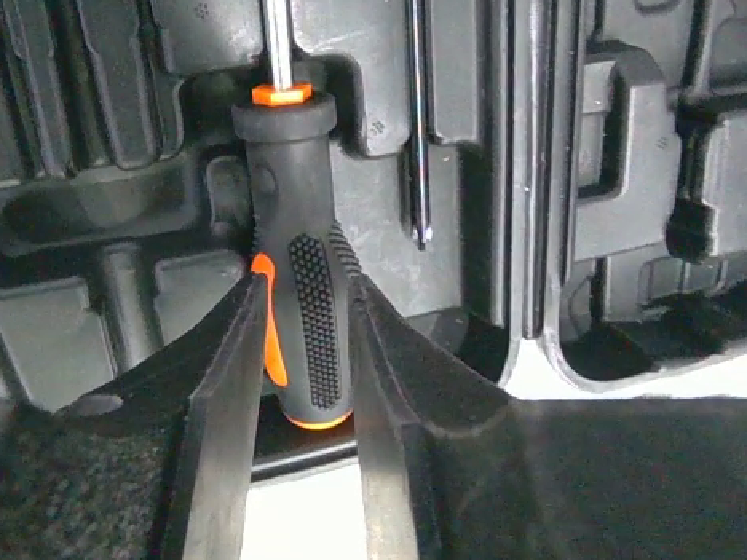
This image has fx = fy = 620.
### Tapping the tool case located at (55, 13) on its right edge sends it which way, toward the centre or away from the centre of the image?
away from the centre

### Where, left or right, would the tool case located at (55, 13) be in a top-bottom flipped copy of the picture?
left

